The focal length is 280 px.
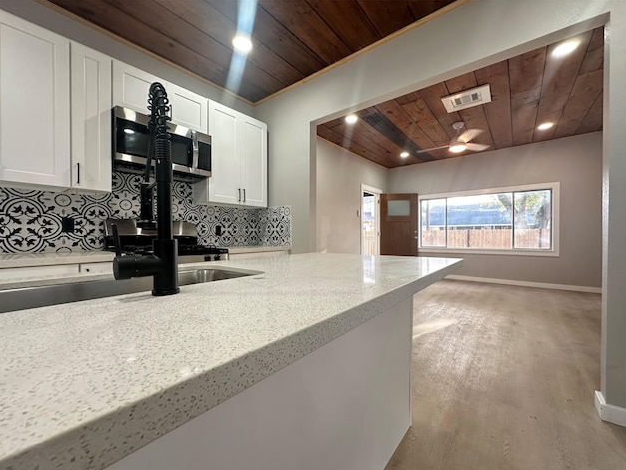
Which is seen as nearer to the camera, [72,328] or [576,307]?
[72,328]

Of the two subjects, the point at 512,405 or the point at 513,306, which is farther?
the point at 513,306

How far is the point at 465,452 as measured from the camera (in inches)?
53.4

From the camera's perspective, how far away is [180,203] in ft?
8.93

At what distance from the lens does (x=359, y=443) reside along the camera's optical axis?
1011mm

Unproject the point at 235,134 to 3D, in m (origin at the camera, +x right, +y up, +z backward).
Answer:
(-0.80, 1.04, -2.88)

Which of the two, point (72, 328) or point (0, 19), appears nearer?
point (72, 328)

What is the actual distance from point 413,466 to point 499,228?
17.7 feet

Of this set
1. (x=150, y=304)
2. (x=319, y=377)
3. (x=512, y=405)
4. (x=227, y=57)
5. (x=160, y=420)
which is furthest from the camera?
(x=227, y=57)

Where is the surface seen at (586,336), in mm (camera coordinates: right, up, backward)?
(2699, -1001, -2751)

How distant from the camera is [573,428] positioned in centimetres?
151

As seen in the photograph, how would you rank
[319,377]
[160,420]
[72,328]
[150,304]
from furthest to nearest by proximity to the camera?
1. [319,377]
2. [150,304]
3. [72,328]
4. [160,420]

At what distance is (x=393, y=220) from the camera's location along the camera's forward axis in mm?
6262

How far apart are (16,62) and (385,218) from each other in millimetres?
5824

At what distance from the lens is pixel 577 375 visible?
2.03 metres

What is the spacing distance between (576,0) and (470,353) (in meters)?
2.49

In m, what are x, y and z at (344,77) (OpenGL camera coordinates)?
(0.30, 1.48, -2.61)

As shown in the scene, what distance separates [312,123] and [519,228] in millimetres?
4678

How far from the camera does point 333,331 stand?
0.46 metres

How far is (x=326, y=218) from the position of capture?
4.69m

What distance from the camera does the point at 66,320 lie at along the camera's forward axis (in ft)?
1.48

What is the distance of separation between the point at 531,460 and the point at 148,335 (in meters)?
1.82

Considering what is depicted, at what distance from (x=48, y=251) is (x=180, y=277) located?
61.0 inches
